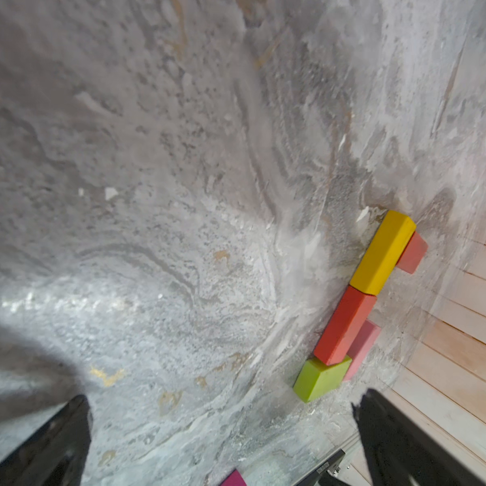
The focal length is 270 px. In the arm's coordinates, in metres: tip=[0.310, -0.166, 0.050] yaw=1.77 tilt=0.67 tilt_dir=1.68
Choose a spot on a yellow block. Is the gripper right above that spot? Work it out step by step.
Yellow block: pixel (382, 252)
Going straight down, the gripper lands at: (177, 340)
Error right in the picture ≈ 0.157 m
Error up in the picture ≈ -0.010 m, after correcting for the viewing angle (in raw pixels, the point is above the landing spot)
Picture right, in the arm's axes = (cos(yaw), sin(yaw)) = (cos(1.77), sin(1.77)) = (-0.198, 0.980)
Picture up, in the arm's axes = (-sin(yaw), cos(yaw)) = (-0.980, -0.198)
Move = error right × picture right + error up × picture up = 0.157 × (-0.198, 0.980) + (-0.010) × (-0.980, -0.198) = (-0.021, 0.156) m
Goal = tip + move = (0.310, -0.166) + (-0.021, 0.156) = (0.289, -0.010) m
Length of the move = √((-0.021)² + 0.156²) = 0.157 m
Lined up (within 0.02 m)? 0.157 ≥ 0.02, so no
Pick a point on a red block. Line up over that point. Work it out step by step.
Red block: pixel (344, 326)
Going straight down, the gripper lands at: (177, 340)
Error right in the picture ≈ 0.130 m
Error up in the picture ≈ -0.062 m, after correcting for the viewing angle (in raw pixels, the point is above the landing spot)
Picture right, in the arm's axes = (cos(yaw), sin(yaw)) = (cos(1.77), sin(1.77)) = (-0.198, 0.980)
Picture up, in the arm's axes = (-sin(yaw), cos(yaw)) = (-0.980, -0.198)
Move = error right × picture right + error up × picture up = 0.130 × (-0.198, 0.980) + (-0.062) × (-0.980, -0.198) = (0.035, 0.140) m
Goal = tip + move = (0.310, -0.166) + (0.035, 0.140) = (0.345, -0.026) m
Length of the move = √(0.035² + 0.140²) = 0.144 m
Lined up to begin with (within 0.02 m)? 0.144 ≥ 0.02, so no
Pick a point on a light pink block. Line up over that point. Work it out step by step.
Light pink block: pixel (364, 349)
Going straight down, the gripper lands at: (177, 340)
Error right in the picture ≈ 0.178 m
Error up in the picture ≈ -0.117 m
Picture right, in the arm's axes = (cos(yaw), sin(yaw)) = (cos(1.77), sin(1.77)) = (-0.198, 0.980)
Picture up, in the arm's axes = (-sin(yaw), cos(yaw)) = (-0.980, -0.198)
Move = error right × picture right + error up × picture up = 0.178 × (-0.198, 0.980) + (-0.117) × (-0.980, -0.198) = (0.079, 0.198) m
Goal = tip + move = (0.310, -0.166) + (0.079, 0.198) = (0.389, 0.032) m
Length of the move = √(0.079² + 0.198²) = 0.213 m
Lined up to begin with (within 0.02 m)? 0.213 ≥ 0.02, so no
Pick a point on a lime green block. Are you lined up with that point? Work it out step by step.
Lime green block: pixel (321, 378)
Going straight down, the gripper lands at: (177, 340)
Error right in the picture ≈ 0.113 m
Error up in the picture ≈ -0.104 m
Picture right, in the arm's axes = (cos(yaw), sin(yaw)) = (cos(1.77), sin(1.77)) = (-0.198, 0.980)
Picture up, in the arm's axes = (-sin(yaw), cos(yaw)) = (-0.980, -0.198)
Move = error right × picture right + error up × picture up = 0.113 × (-0.198, 0.980) + (-0.104) × (-0.980, -0.198) = (0.080, 0.131) m
Goal = tip + move = (0.310, -0.166) + (0.080, 0.131) = (0.390, -0.035) m
Length of the move = √(0.080² + 0.131²) = 0.153 m
Lined up (within 0.02 m)? 0.153 ≥ 0.02, so no
